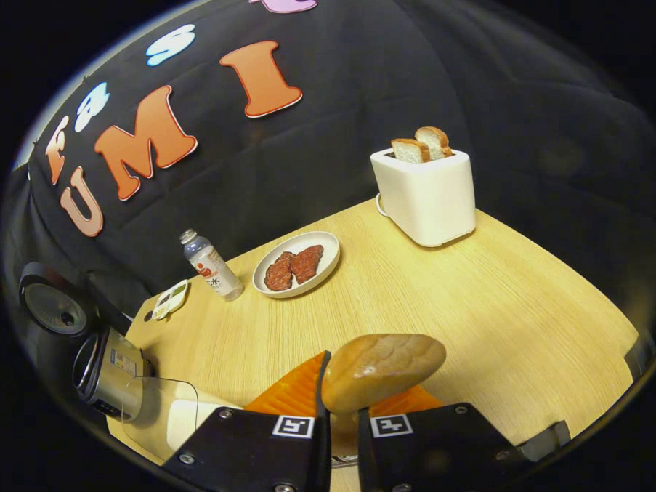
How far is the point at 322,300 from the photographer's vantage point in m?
0.377

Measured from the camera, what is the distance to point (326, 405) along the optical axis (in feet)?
0.258

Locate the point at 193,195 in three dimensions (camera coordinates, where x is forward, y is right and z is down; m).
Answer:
(0.610, -0.409, -0.176)

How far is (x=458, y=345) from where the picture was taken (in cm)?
21.3

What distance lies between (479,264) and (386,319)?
0.556 ft

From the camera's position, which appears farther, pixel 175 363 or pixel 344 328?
pixel 175 363

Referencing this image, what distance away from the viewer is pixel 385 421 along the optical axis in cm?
6.2

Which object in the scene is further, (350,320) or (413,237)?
(413,237)

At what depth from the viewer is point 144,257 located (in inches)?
27.40

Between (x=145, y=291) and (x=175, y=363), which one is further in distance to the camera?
(x=145, y=291)

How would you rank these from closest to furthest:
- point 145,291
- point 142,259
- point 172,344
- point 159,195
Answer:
1. point 172,344
2. point 159,195
3. point 142,259
4. point 145,291

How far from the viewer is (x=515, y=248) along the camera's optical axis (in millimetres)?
283

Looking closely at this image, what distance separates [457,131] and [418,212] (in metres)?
0.527

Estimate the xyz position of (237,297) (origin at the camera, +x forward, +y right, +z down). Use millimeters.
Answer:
(487, -204, 130)

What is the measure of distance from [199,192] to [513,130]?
0.917m

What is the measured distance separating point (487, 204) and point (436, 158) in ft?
1.697

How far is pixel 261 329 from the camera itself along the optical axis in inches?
14.54

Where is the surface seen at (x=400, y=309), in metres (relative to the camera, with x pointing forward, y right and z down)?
(0.296, 0.098, 0.099)

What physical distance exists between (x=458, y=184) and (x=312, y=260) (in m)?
0.313

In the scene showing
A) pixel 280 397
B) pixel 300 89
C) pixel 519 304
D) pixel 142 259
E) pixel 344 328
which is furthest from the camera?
pixel 142 259

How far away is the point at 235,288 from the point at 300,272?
16.5 centimetres

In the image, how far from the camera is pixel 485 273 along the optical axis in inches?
10.93

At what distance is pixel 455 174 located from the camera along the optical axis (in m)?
0.281
